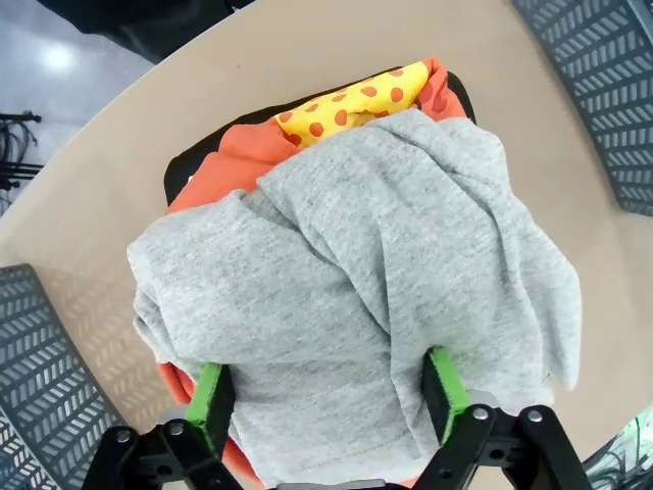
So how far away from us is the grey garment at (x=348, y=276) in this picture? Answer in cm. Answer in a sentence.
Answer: From the lens, the grey garment at (x=348, y=276) is about 10.6 cm away.
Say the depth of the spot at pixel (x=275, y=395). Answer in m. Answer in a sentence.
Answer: From where the picture was taken, the spot at pixel (x=275, y=395) is about 0.127 m away.
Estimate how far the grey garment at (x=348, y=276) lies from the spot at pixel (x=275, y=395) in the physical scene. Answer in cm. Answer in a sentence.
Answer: The direct distance between the spot at pixel (x=275, y=395) and the grey garment at (x=348, y=276) works out to 5.6 cm.
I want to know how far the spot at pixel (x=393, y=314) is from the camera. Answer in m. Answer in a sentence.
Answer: The camera is separated from the spot at pixel (x=393, y=314) by 0.108 m.
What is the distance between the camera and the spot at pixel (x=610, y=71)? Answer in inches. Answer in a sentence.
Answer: The camera is separated from the spot at pixel (x=610, y=71) by 7.6 in.
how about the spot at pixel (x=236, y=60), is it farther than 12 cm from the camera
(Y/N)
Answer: Y
